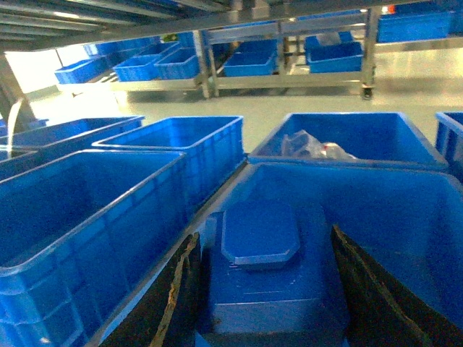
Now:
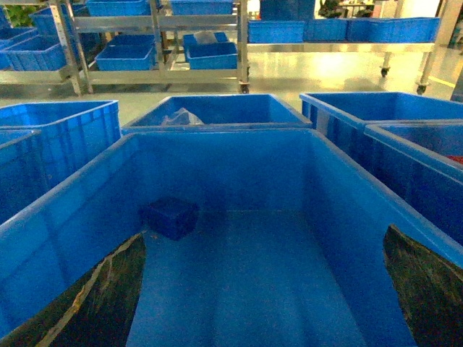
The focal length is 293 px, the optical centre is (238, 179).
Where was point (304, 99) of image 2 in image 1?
[441, 120]
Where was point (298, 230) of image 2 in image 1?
[419, 282]
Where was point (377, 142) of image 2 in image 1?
out of view
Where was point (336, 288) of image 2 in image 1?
out of view
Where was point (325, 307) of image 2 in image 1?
out of view
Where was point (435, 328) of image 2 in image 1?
on the gripper
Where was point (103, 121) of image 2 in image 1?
[230, 137]
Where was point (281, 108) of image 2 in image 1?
[411, 136]
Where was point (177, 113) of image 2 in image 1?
[297, 133]
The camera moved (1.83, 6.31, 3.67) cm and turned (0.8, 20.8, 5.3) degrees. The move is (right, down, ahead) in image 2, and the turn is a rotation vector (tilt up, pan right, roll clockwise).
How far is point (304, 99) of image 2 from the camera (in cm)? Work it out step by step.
Match in image 1: (441, 120)
Lens distortion: small
With the camera's turn undone = (441, 120) rotated by (-0.8, -20.8, -5.3) degrees = (306, 122)
Shift in y = 122 - 99 = 23 px
Pixels from centre = 122 - 179 = -57 px
Depth = (focal length × move down - pixels from centre × move ahead) / shift = (293 × 6.31 - (-57) × 3.67) / 23 = (1848.83 - (-209.19)) / 23 = 2058.02 / 23 = 89.5 cm
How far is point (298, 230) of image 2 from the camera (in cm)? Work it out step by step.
Match in image 1: (419, 282)
Lens distortion: small
With the camera's turn undone = (419, 282) rotated by (-0.8, -20.8, -5.3) degrees = (302, 262)
Shift in y = 262 - 230 = 32 px
Pixels from centre = 262 - 179 = 83 px
Depth = (focal length × move down - pixels from centre × move ahead) / shift = (293 × 6.31 - 83 × 3.67) / 32 = (1848.83 - 304.61) / 32 = 1544.22 / 32 = 48.3 cm
